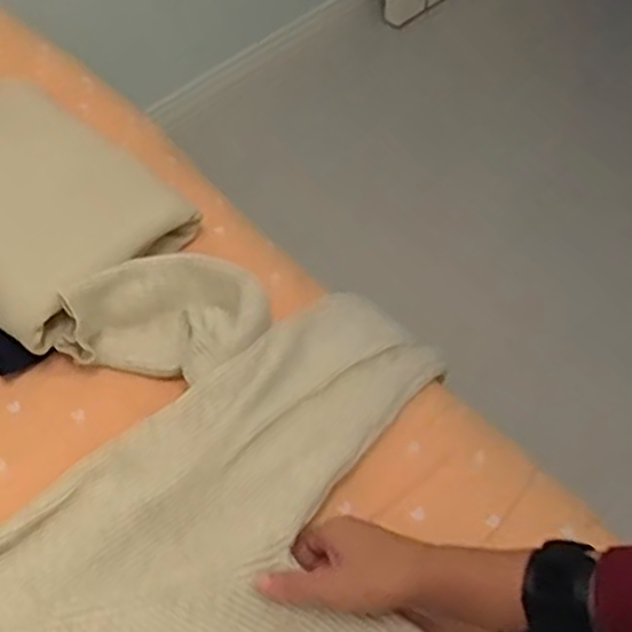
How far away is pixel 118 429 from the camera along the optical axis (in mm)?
632

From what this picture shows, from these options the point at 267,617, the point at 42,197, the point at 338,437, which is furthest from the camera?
the point at 42,197

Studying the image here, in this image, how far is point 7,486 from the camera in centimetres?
61.2

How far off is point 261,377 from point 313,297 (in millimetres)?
132

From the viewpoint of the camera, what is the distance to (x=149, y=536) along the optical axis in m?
0.561

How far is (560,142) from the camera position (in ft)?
4.920

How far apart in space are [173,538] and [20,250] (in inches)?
10.93

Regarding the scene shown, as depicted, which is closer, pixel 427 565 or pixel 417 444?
pixel 427 565

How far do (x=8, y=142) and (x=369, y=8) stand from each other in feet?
3.828

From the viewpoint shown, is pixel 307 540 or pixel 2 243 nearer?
pixel 307 540

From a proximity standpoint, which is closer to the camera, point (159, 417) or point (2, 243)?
point (159, 417)

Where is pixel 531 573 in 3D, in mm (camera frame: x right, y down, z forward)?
(119, 142, 460)

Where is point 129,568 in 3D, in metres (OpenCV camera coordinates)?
(-0.130, 0.175, 0.554)

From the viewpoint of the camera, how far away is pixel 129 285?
2.144 ft

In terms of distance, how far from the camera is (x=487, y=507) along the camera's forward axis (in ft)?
1.982

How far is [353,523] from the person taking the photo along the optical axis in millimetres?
541

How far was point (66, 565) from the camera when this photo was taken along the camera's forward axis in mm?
550

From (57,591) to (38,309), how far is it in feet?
0.720

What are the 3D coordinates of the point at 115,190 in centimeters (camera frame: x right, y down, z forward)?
(-18.1, -11.3, 69.3)

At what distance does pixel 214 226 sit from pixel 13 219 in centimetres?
18.9

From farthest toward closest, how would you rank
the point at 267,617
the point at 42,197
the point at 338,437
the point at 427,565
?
1. the point at 42,197
2. the point at 338,437
3. the point at 267,617
4. the point at 427,565

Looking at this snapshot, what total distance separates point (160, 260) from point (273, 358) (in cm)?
12.8

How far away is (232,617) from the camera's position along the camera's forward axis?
21.42 inches
